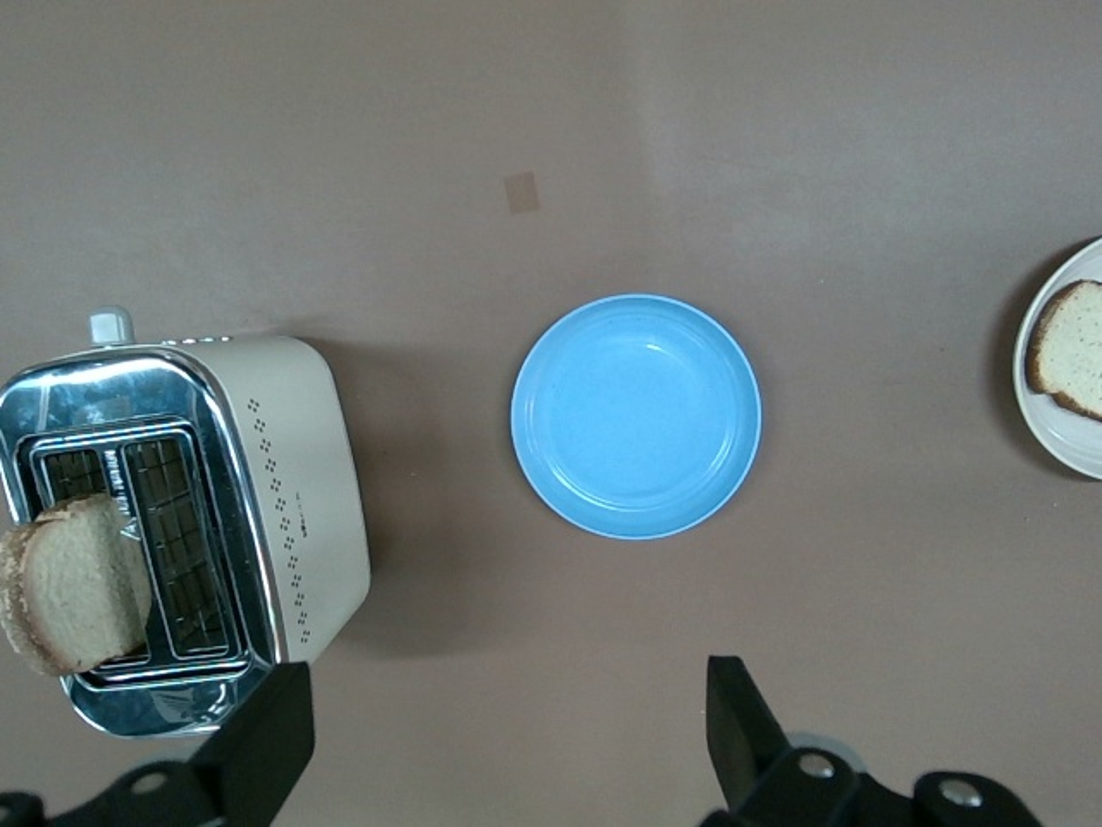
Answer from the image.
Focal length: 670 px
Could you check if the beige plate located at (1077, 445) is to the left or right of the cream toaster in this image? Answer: Right
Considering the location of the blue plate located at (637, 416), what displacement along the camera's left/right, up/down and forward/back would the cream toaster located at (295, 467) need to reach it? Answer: 0.247 m to the right, 0.036 m up, 0.087 m forward
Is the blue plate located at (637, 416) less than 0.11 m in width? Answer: No
